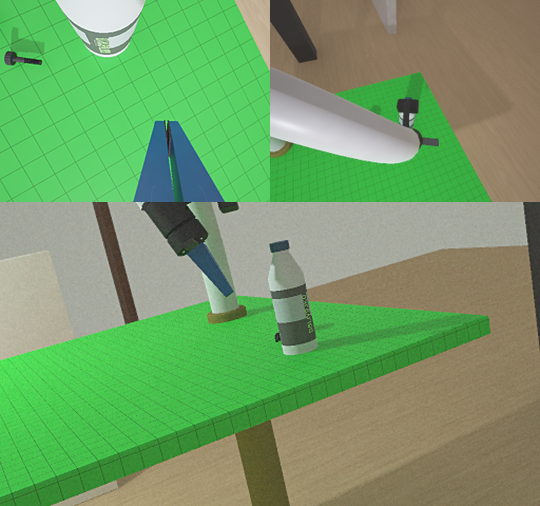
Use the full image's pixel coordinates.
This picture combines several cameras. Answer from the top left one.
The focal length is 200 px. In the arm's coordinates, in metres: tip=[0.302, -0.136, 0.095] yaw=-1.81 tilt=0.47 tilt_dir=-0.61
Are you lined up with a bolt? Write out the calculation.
Bolt: at (14, 58)
Where the gripper would land: (140, 109)
Gap right in the image ≈ -0.128 m
Gap up in the image ≈ 0.053 m
Image right, in the arm's axes = (cos(yaw), sin(yaw)) = (cos(-1.81), sin(-1.81)) = (-0.237, -0.972)
Image up, in the arm's axes = (-sin(yaw), cos(yaw)) = (0.972, -0.237)
Move = gap right × image right + gap up × image up = -0.128 × (-0.237, -0.972) + 0.053 × (0.972, -0.237) = (0.082, 0.112) m
Target = tip + move = (0.302, -0.136) + (0.082, 0.112) = (0.384, -0.024) m
Length of the move = √(0.082² + 0.112²) = 0.139 m
Lined up (within 0.02 m)? 0.139 ≥ 0.02, so no
